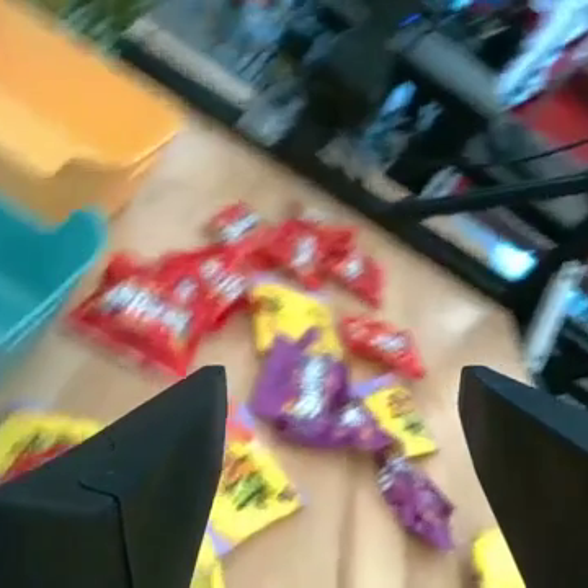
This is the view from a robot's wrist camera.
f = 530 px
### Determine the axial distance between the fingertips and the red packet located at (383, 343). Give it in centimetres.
33.7

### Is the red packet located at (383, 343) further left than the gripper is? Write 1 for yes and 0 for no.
0

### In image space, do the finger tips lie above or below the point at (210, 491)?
above

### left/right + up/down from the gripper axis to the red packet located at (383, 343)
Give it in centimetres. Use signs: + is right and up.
(6.7, -14.4)

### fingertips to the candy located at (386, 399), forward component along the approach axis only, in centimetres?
26.8

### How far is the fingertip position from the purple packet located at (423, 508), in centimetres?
28.7

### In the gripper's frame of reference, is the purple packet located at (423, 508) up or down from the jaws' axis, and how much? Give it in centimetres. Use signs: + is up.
-20.0

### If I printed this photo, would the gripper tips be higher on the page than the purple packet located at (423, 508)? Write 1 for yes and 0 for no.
1

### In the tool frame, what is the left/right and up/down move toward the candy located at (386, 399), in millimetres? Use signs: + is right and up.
(60, -160)

